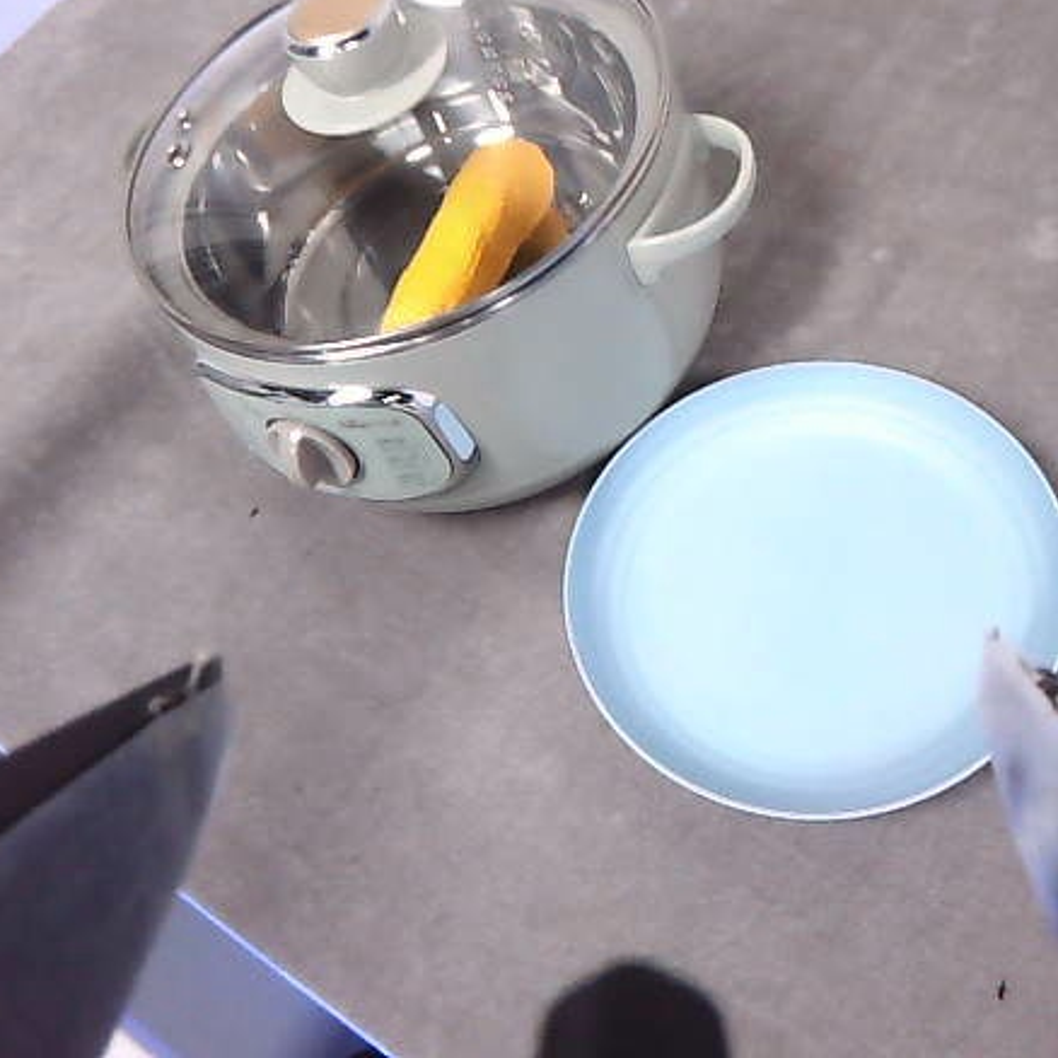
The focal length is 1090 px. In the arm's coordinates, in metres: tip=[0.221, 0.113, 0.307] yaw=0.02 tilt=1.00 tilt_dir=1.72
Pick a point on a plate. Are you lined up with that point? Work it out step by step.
Plate: at (798, 561)
Going straight down, the gripper lands at: (774, 1043)
Gap right in the picture ≈ 0.026 m
Gap up in the picture ≈ 0.176 m
Picture right, in the arm's axes = (cos(yaw), sin(yaw)) = (cos(0.02), sin(0.02)) = (1.000, 0.020)
Picture up, in the arm's axes = (-sin(yaw), cos(yaw)) = (-0.020, 1.000)
Move = gap right × picture right + gap up × picture up = 0.026 × (1.000, 0.020) + 0.176 × (-0.020, 1.000) = (0.022, 0.177) m
New position = tip + move = (0.221, 0.113) + (0.022, 0.177) = (0.243, 0.290) m
Length of the move = √(0.022² + 0.177²) = 0.178 m
Lined up (within 0.02 m)? 0.178 ≥ 0.02, so no
